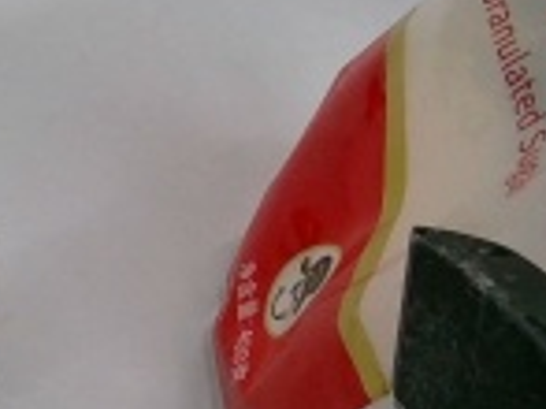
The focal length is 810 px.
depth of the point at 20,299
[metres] roughly 0.18 metres
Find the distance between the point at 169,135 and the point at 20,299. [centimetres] roughly 7 centimetres
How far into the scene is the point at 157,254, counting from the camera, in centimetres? roughly 20 centimetres
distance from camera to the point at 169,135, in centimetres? roughly 23 centimetres
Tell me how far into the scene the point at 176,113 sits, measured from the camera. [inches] roughly 9 inches
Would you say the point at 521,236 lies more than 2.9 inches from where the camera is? yes
